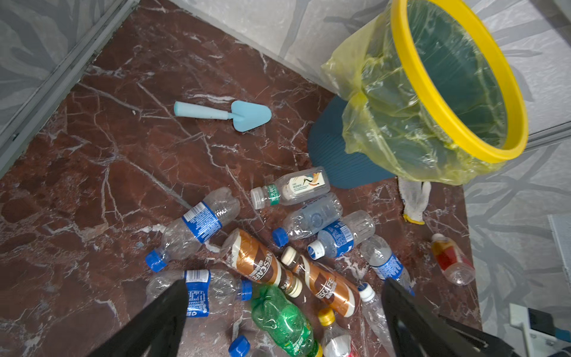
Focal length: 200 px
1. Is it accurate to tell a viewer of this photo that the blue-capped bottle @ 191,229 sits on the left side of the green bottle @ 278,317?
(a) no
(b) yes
(b) yes
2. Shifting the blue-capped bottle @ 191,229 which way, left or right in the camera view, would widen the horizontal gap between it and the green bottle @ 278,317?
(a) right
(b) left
(b) left
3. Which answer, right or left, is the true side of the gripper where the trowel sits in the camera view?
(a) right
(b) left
(b) left
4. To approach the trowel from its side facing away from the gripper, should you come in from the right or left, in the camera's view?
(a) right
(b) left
(b) left
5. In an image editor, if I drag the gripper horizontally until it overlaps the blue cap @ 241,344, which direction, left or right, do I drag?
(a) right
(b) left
(b) left
